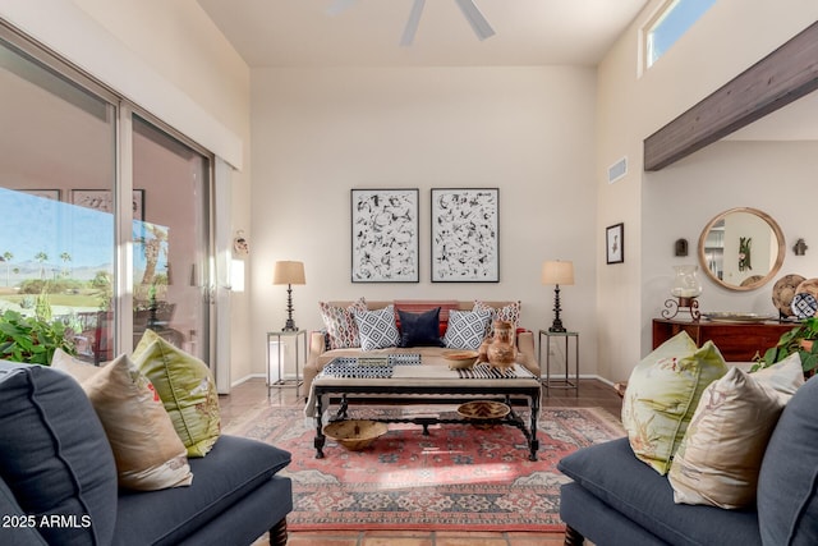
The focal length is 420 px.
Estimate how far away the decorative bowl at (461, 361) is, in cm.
287.0
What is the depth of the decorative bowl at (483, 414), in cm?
280.2
